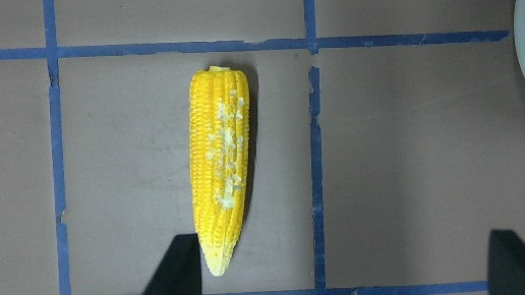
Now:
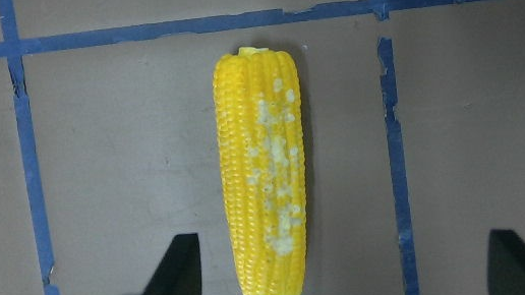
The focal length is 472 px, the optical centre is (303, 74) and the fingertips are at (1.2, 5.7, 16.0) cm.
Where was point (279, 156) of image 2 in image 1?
[229, 142]
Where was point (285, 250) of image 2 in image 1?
[227, 206]
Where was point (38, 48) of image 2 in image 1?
[69, 54]
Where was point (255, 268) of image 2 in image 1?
[206, 216]
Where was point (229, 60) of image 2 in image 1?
[201, 74]
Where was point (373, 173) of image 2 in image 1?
[299, 161]
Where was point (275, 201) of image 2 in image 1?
[223, 172]
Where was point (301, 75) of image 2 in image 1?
[252, 88]
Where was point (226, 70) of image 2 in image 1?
[198, 81]
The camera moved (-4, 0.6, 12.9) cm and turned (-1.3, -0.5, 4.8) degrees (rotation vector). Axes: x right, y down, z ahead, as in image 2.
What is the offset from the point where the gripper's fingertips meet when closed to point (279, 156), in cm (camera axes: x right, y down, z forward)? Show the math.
Match in image 1: (229, 142)
Lens distortion: small
With the camera's turn undone = (229, 142) rotated by (1.3, 0.5, -4.8) degrees = (239, 137)
Shift in x = 239 - 279 = -40 px
Pixels from centre = 239 - 303 = -64 px
Depth = (focal length * move right - pixels from centre * move ahead) / shift = (472 * (-4) - (-64) * 12.9) / (-40) = (-1888 - (-825.6)) / (-40) = -1062.4 / (-40) = 26.6 cm
Right of the camera = (x - centre x) * depth / focal length = (279 - 303) * 26.6 / 472 = -1.4 cm
Down from the camera = (y - centre y) * depth / focal length = (156 - 74) * 26.6 / 472 = 4.6 cm
From the fingertips = (right, down, depth) - fingertips = (-1.4, 4.6, 26.6) - (1.2, 5.7, 16.0) = (-2.6, -1.1, 10.6) cm
Between the fingers? no
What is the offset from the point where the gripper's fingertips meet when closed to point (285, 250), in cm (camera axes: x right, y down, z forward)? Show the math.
Match in image 1: (227, 206)
Lens distortion: small
With the camera's turn undone = (227, 206) rotated by (1.3, 0.5, -4.8) degrees = (242, 200)
Shift in y = 200 - 250 = -50 px
Pixels from centre = 200 - 74 = 126 px
Depth = (focal length * move down - pixels from centre * move ahead) / shift = (472 * 0.6 - 126 * 12.9) / (-50) = (283.2 - 1625.4) / (-50) = -1342.2 / (-50) = 26.8 cm
Right of the camera = (x - centre x) * depth / focal length = (285 - 303) * 26.8 / 472 = -1.0 cm
Down from the camera = (y - centre y) * depth / focal length = (250 - 74) * 26.8 / 472 = 10.0 cm
From the fingertips = (right, down, depth) - fingertips = (-1.0, 10.0, 26.8) - (1.2, 5.7, 16.0) = (-2.2, 4.3, 10.8) cm
Between the fingers? no
